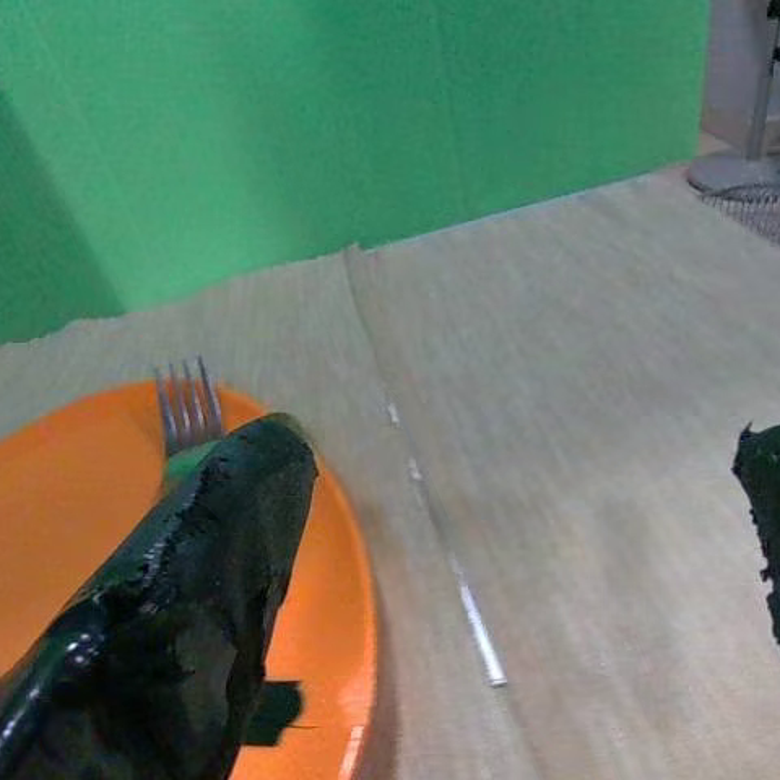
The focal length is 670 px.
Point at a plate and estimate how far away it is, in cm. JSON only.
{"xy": [56, 494], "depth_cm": 26.1}
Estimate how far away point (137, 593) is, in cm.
6.1
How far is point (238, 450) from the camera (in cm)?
8.3
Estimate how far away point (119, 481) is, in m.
0.26
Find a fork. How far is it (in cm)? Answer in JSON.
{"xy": [190, 407], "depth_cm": 26.7}
